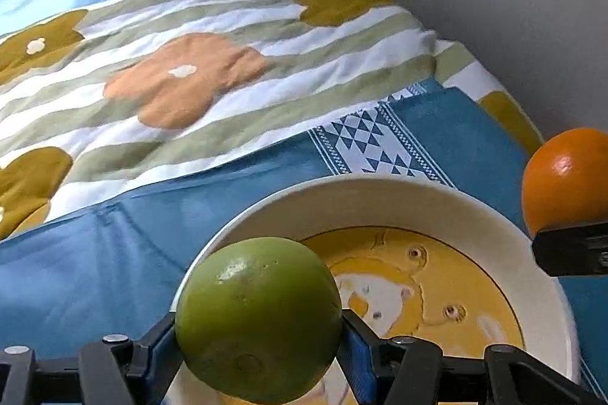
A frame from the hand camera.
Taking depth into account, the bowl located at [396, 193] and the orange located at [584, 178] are 13 cm apart.
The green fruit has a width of 5 cm.
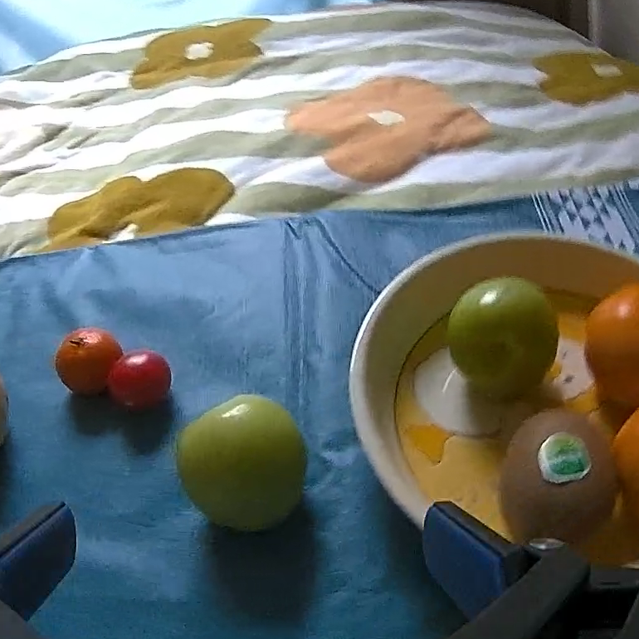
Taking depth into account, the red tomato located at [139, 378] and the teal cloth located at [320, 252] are 14 cm apart.
